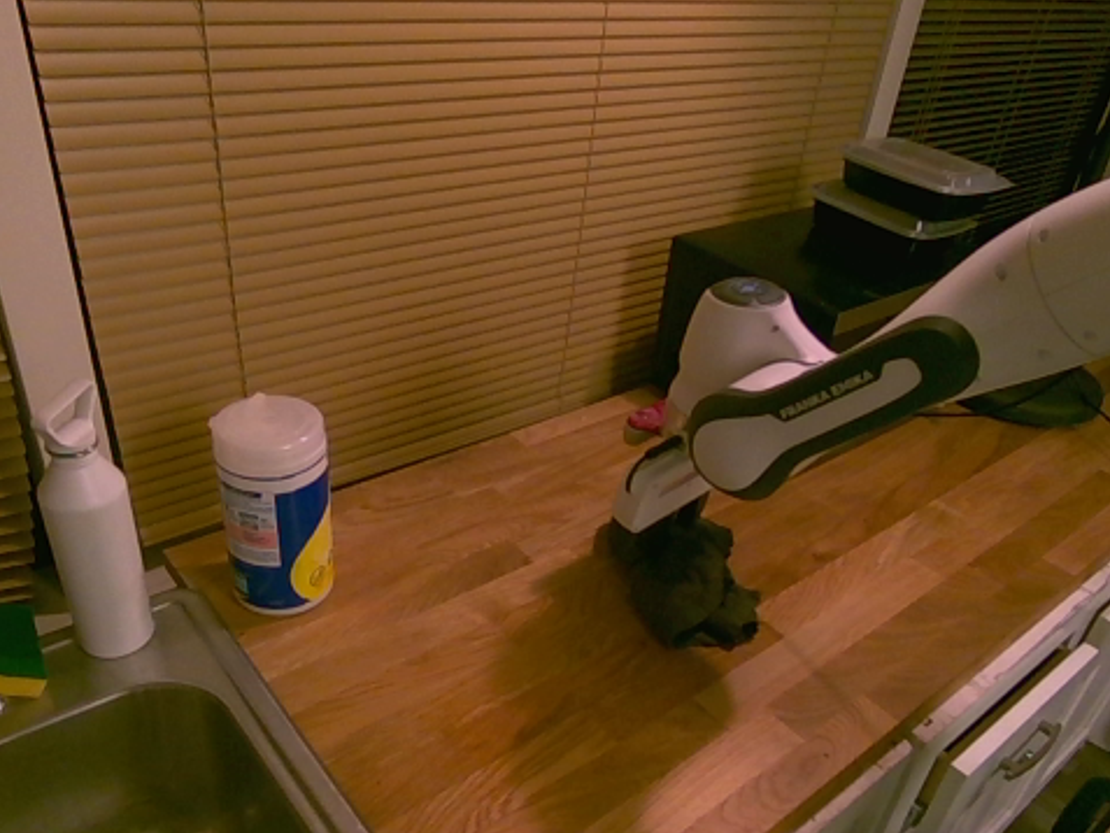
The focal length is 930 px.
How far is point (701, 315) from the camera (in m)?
0.850
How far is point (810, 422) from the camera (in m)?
0.719
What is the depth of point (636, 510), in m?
0.930
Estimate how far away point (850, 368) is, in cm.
68.3
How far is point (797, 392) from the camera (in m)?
0.718
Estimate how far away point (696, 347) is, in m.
0.861
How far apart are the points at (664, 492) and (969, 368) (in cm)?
35.6
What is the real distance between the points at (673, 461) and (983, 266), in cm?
35.5
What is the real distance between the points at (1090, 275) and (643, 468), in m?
0.420
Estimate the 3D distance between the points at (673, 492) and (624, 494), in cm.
5.3
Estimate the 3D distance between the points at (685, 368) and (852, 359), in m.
0.224
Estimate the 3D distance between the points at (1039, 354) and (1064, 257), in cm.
6.9
